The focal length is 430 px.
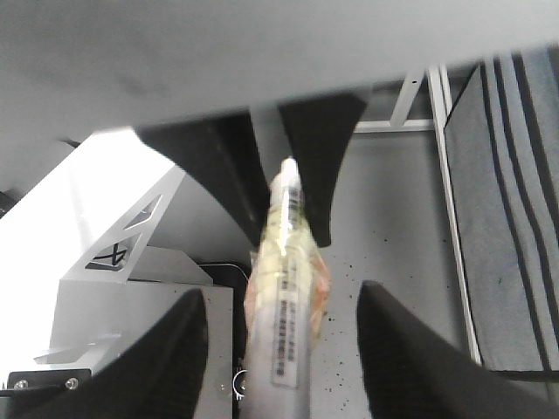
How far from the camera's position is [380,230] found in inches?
44.03

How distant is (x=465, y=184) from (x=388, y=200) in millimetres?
515

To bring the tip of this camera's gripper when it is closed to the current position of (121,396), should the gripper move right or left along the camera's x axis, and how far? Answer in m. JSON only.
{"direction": "left", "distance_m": 0.026}

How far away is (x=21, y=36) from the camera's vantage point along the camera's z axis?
0.200ft

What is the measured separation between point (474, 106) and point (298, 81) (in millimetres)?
582

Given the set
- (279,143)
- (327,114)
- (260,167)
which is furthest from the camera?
(279,143)

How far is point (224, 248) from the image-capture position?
3.724 feet

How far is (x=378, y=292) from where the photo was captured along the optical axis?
10.6 cm

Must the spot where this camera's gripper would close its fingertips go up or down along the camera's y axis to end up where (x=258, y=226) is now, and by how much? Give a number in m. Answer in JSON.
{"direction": "up", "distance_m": 0.024}

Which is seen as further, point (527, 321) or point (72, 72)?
point (527, 321)

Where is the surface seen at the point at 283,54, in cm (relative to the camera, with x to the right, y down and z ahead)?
(0.0, -2.3, 6.6)

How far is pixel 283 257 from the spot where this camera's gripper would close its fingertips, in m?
0.016

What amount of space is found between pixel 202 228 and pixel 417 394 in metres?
1.113

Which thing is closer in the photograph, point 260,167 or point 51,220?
point 260,167

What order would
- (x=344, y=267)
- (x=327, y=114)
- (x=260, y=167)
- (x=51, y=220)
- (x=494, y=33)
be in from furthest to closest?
(x=344, y=267) > (x=51, y=220) > (x=260, y=167) > (x=327, y=114) > (x=494, y=33)

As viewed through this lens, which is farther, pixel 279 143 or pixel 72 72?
pixel 279 143

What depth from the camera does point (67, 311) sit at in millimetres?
439

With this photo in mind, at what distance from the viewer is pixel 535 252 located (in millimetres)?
445

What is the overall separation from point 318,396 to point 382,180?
1.868 feet

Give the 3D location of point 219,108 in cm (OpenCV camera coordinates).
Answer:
(-1.2, -1.8, 8.2)

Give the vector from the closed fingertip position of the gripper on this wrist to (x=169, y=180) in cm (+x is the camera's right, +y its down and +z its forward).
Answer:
(-11.7, -5.2, 31.8)

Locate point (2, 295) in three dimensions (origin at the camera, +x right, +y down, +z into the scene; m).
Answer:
(-0.282, 0.096, 0.433)

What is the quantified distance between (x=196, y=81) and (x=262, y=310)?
0.057m

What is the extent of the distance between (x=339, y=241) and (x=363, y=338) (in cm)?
102.0

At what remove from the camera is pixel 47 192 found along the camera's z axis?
42.8cm

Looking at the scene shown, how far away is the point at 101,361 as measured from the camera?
1.165ft

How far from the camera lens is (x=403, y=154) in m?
1.187
